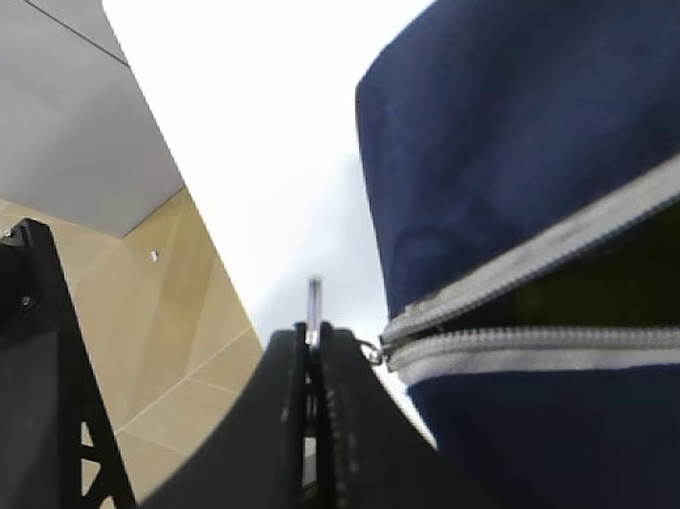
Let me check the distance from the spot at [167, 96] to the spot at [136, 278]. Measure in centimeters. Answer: About 119.3 centimeters.
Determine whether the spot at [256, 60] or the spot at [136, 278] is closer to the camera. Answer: The spot at [256, 60].
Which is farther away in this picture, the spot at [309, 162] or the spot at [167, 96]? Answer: The spot at [167, 96].
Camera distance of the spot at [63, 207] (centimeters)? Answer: About 151.7 centimeters.
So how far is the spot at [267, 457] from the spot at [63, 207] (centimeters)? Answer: About 158.7 centimeters.
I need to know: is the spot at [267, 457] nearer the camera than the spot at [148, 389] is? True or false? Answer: True.
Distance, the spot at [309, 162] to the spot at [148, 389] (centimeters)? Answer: About 122.5 centimeters.
